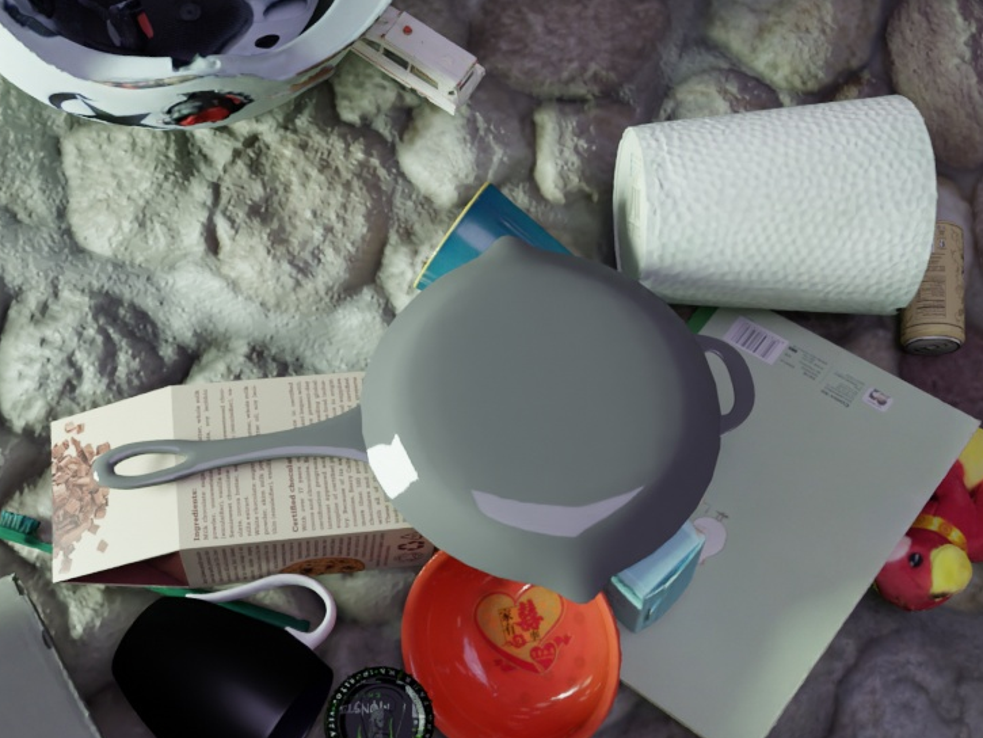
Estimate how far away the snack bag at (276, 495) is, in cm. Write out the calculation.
Edges: (53, 576), (433, 545)
Real span ~ 21.3 cm
Span in pixels = sqrt((433 - 53)**2 + (576 - 545)**2) = 381 px
Focal length ~ 1240 px
Depth = focal length * real span / span in pixels = 1240 * 21.3 / 381 = 69.3 cm
